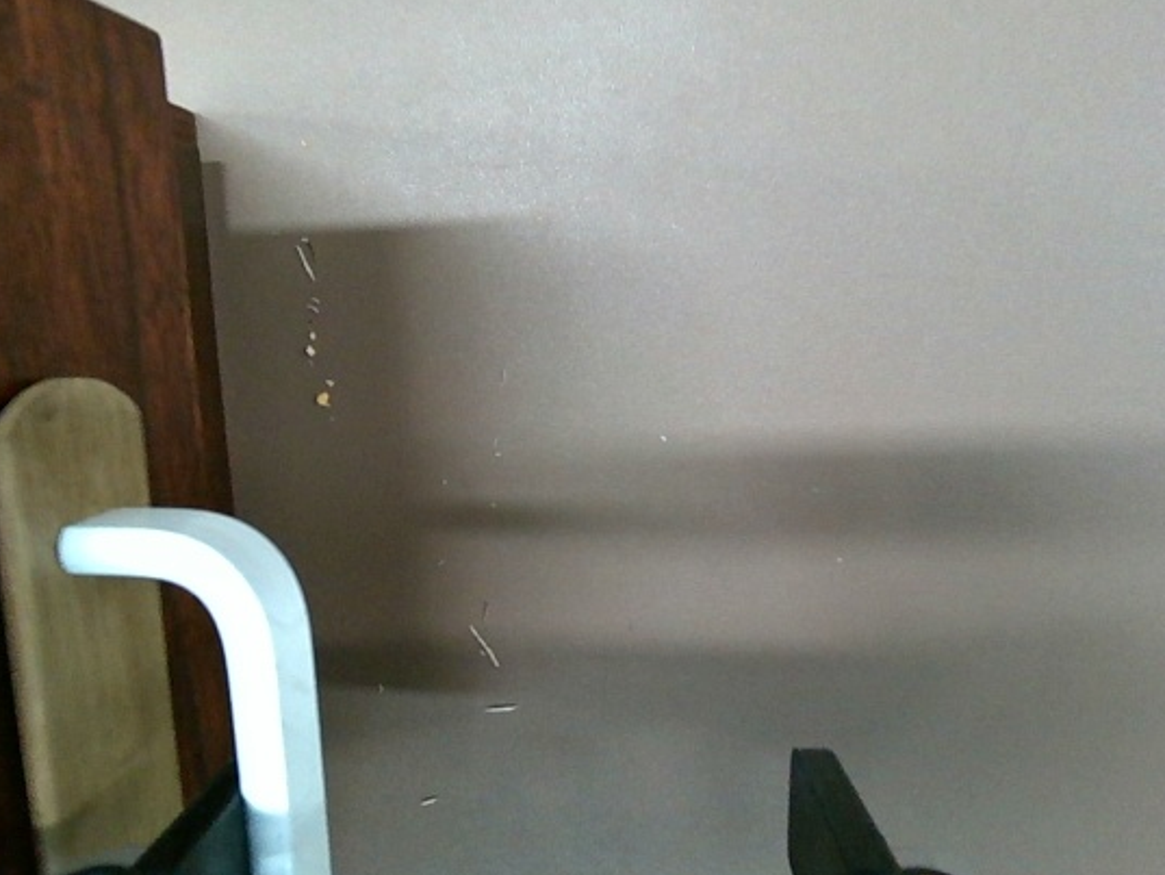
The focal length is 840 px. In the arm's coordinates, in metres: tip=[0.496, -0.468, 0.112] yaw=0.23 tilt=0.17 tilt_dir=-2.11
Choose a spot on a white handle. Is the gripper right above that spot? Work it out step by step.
White handle: at (280, 667)
Spot straight below the gripper: (611, 553)
Error right in the picture ~ -0.033 m
Error up in the picture ~ 0.038 m (as if seen from straight overhead; perspective puts the point's pixel below the landing spot)
Picture right, in the arm's axes = (cos(yaw), sin(yaw)) = (cos(0.23), sin(0.23)) = (0.974, 0.228)
Picture up, in the arm's axes = (-sin(yaw), cos(yaw)) = (-0.228, 0.974)
Move = error right * picture right + error up * picture up = -0.033 * (0.974, 0.228) + 0.038 * (-0.228, 0.974) = (-0.041, 0.029) m
Goal = tip + move = (0.496, -0.468) + (-0.041, 0.029) = (0.455, -0.439) m
Distance to move = sqrt((-0.041)**2 + 0.029**2) = 0.050 m
Lined up (within 0.02 m)? 0.050 >= 0.02, so no
